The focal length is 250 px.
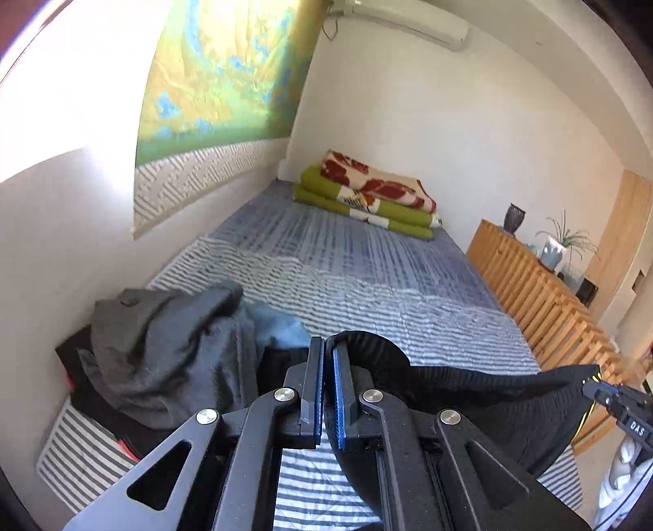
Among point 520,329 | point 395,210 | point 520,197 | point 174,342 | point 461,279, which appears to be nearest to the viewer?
point 174,342

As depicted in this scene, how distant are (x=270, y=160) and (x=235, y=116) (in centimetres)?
64.4

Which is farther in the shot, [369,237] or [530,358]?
[369,237]

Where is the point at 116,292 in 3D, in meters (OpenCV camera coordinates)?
(-0.473, 0.034, 0.418)

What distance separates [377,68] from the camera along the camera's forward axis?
1.303 metres

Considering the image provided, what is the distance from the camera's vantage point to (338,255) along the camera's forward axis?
39.57 inches

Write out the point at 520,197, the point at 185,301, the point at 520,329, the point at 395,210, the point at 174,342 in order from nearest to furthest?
the point at 174,342, the point at 185,301, the point at 520,329, the point at 395,210, the point at 520,197

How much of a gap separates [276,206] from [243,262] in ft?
1.990

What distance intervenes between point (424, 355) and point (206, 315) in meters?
0.553

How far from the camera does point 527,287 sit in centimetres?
88.2

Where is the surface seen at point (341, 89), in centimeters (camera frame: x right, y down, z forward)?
(10.1, -132.3, 141.0)

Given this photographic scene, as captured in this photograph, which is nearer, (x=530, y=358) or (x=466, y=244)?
(x=530, y=358)

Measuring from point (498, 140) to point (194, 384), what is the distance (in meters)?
2.309

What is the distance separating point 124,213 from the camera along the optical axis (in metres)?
0.378

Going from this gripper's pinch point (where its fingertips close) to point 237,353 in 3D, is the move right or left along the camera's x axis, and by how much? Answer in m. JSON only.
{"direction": "left", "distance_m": 0.135}

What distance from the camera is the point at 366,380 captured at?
0.091 m

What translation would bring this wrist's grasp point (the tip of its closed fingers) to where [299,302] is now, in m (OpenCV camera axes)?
(-0.076, 0.034, 0.569)

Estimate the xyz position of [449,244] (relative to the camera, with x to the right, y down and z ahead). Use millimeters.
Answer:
(835, -224, 1554)

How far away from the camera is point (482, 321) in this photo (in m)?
0.840

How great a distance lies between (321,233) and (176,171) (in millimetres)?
728

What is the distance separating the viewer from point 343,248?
106.6 centimetres

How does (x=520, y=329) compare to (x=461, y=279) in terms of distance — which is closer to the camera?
(x=520, y=329)

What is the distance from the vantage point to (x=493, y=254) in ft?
3.972

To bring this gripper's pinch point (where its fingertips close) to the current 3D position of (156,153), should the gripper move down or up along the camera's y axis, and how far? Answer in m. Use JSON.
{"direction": "up", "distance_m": 0.306}

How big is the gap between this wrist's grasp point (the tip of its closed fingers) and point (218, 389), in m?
0.275

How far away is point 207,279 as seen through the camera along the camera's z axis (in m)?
0.668

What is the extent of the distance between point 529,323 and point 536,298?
113mm
